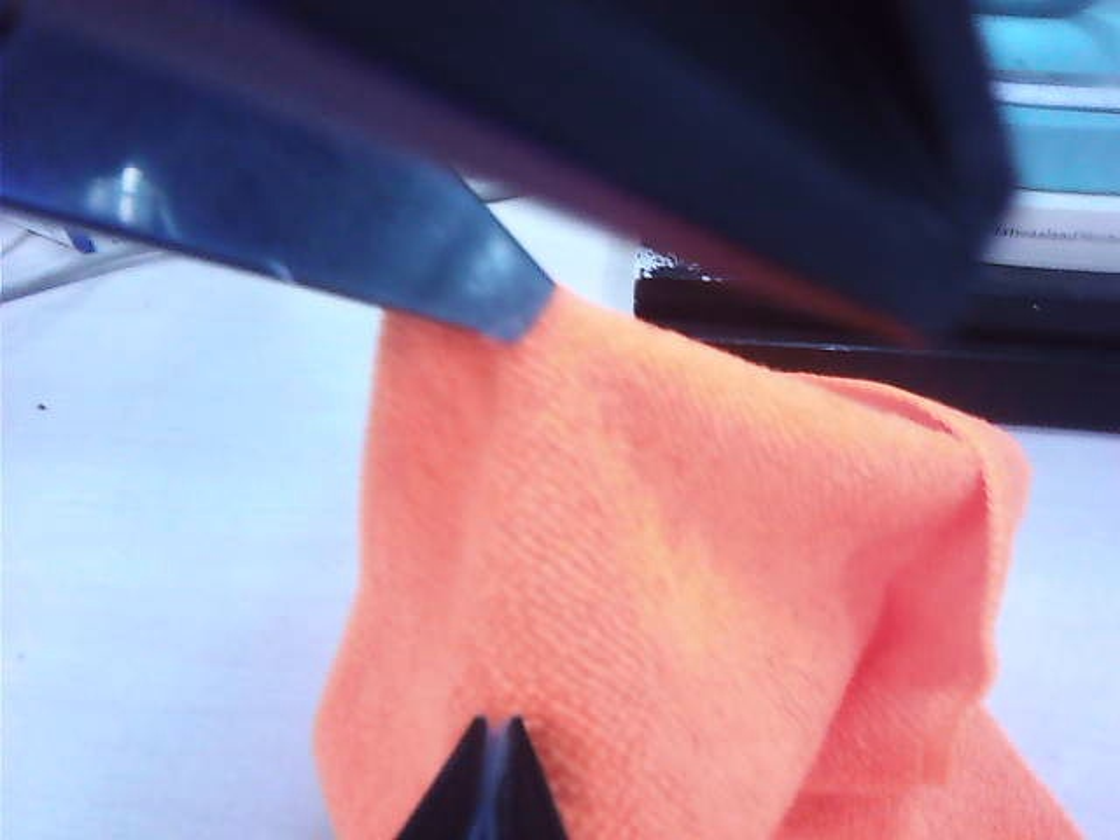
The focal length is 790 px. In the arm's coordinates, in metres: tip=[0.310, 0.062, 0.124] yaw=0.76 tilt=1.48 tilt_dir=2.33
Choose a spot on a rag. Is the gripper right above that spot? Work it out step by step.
Rag: at (700, 578)
Where the gripper would land: below the image
Gap right in the image ~ 0.030 m
Gap up in the image ~ 0.038 m
Image right, in the arm's axes = (cos(yaw), sin(yaw)) = (cos(0.76), sin(0.76)) = (0.725, 0.689)
Image up, in the arm's axes = (-sin(yaw), cos(yaw)) = (-0.689, 0.725)
Move = gap right * image right + gap up * image up = 0.030 * (0.725, 0.689) + 0.038 * (-0.689, 0.725) = (-0.004, 0.048) m
New position = tip + move = (0.310, 0.062) + (-0.004, 0.048) = (0.306, 0.110) m
Length of the move = sqrt((-0.004)**2 + 0.048**2) = 0.048 m
Lined up (within 0.02 m)? 0.048 >= 0.02, so no
